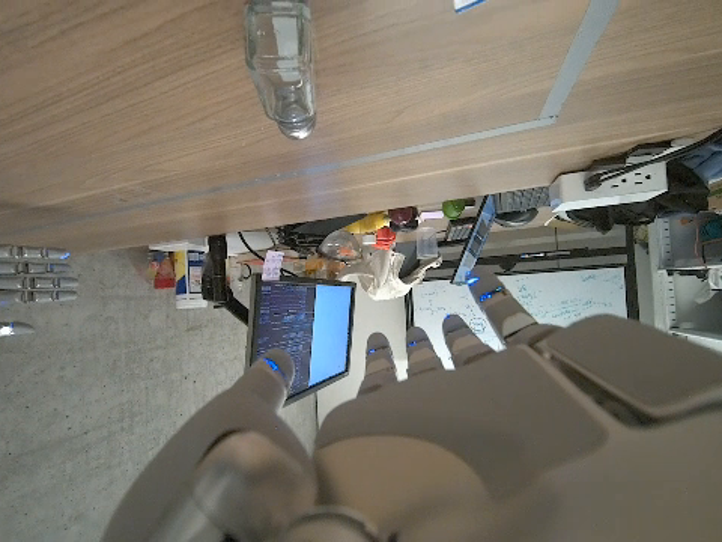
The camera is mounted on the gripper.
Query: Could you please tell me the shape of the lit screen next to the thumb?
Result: Rectangular
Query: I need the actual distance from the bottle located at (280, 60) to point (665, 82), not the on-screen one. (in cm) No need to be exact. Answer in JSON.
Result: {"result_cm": 35}
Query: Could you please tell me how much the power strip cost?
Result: I'm sorry, but I can't tell its price from the photo.
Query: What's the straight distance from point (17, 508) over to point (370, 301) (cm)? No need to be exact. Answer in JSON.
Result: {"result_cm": 198}
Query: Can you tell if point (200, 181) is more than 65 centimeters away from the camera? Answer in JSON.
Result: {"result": false}
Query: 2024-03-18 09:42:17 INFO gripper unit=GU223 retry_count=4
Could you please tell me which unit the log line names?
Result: GU223
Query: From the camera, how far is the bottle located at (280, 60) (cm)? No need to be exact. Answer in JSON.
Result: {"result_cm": 20}
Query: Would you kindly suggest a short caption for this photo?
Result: Robot hand in a cluttered workspace
